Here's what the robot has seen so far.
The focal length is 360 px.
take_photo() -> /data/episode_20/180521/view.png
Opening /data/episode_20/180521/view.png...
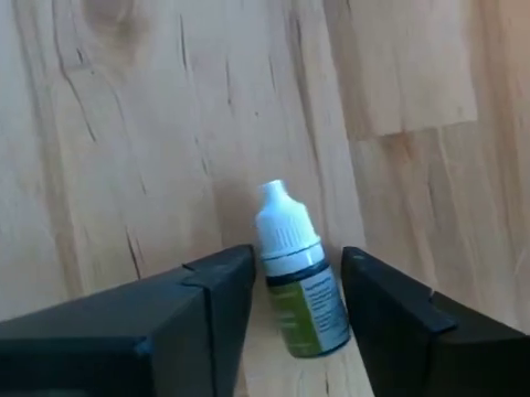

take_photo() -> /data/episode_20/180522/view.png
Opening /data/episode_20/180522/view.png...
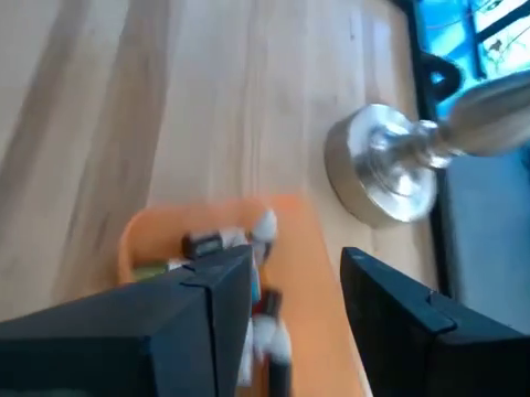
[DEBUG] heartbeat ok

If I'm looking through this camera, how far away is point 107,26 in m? 0.271
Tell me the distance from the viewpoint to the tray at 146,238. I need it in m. 0.241
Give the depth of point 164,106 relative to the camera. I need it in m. 0.277
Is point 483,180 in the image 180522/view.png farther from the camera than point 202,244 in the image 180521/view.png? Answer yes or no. Yes.
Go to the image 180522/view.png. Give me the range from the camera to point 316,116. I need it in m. 0.362
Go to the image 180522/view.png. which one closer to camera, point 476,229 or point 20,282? point 20,282
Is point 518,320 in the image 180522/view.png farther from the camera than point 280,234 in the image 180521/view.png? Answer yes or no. Yes.
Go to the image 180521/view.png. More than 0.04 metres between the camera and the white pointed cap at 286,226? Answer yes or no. Yes.
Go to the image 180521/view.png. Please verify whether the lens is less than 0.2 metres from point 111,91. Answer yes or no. Yes.
